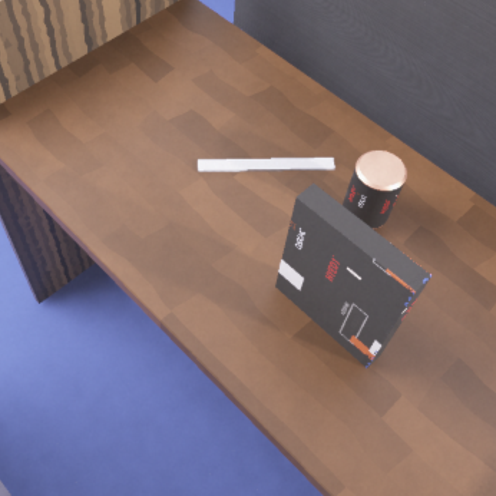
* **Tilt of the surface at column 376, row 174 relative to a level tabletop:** 0°
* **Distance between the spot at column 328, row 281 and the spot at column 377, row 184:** 18.6 cm
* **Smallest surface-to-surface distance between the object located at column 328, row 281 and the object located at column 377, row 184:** 13.6 cm
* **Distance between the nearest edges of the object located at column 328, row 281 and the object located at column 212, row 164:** 19.7 cm
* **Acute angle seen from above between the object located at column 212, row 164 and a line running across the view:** 4°
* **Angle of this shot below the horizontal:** 58°
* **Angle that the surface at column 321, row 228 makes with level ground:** 89°
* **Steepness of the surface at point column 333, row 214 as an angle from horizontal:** 1°
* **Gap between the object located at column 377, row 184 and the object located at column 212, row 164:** 5.6 cm
